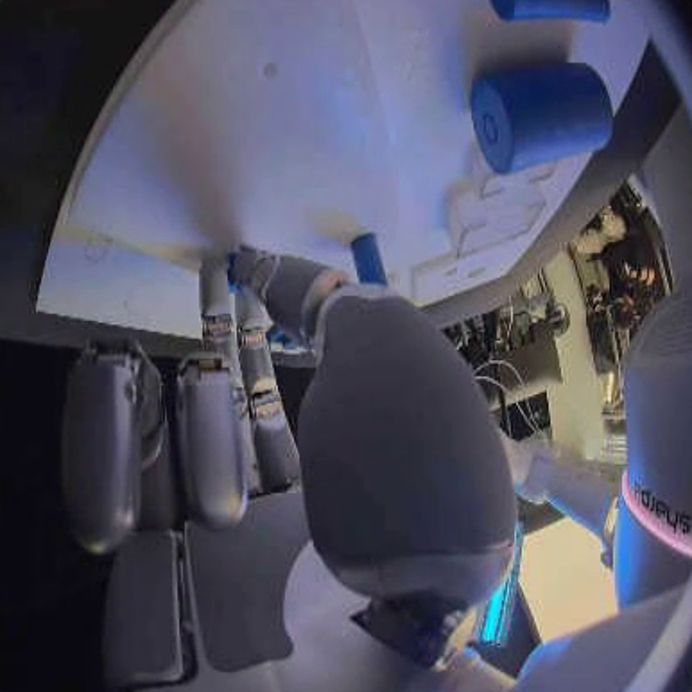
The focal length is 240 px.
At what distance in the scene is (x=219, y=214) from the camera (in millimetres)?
94

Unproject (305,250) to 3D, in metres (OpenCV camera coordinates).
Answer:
(-0.024, -0.048, 0.144)

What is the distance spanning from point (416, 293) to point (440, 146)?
0.188 meters

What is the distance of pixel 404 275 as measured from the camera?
0.224m

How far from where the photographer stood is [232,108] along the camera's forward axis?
0.057m

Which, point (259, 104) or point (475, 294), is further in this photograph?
point (475, 294)

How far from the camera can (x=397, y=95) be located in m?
0.072

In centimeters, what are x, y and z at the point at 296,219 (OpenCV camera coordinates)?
(-2.5, -5.3, 11.7)

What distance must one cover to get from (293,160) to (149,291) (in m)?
0.119

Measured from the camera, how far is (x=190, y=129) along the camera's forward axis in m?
0.057

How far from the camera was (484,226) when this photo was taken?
142 mm

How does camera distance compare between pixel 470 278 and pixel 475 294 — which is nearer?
pixel 470 278

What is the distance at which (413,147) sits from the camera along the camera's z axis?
0.096 meters

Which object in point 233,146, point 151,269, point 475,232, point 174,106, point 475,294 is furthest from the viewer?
point 475,294

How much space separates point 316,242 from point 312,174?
0.048m

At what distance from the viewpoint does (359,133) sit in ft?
0.273

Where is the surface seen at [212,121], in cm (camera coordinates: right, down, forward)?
(-4.1, -6.0, 5.8)

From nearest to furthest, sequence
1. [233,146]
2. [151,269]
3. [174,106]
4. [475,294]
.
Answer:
[174,106], [233,146], [151,269], [475,294]

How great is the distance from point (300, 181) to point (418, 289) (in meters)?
0.203

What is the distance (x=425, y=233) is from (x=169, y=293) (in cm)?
18.7

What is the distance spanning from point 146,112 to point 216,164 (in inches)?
1.23

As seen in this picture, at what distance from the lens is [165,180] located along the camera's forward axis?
0.067 m
